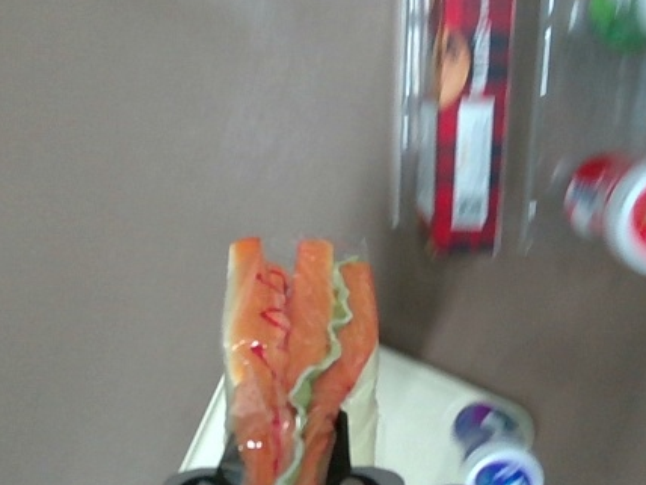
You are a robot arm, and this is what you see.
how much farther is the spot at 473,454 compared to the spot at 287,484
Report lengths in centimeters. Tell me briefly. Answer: Around 30.9 cm deeper.
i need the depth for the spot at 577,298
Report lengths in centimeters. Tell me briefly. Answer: Estimated at 46.7 cm.
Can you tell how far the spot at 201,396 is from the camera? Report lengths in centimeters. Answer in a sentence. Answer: The depth is 51.3 cm.
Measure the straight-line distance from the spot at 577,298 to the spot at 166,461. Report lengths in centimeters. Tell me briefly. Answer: Around 38.6 cm.
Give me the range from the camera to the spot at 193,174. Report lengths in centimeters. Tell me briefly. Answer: Roughly 46.8 cm.
